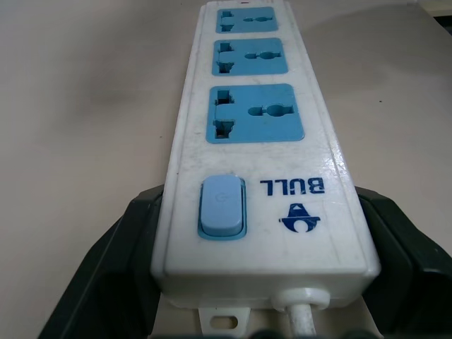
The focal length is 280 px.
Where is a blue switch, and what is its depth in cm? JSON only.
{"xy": [221, 207], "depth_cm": 7.0}
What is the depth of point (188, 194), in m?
0.076
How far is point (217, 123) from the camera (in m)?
0.096
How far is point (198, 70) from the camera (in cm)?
11.8
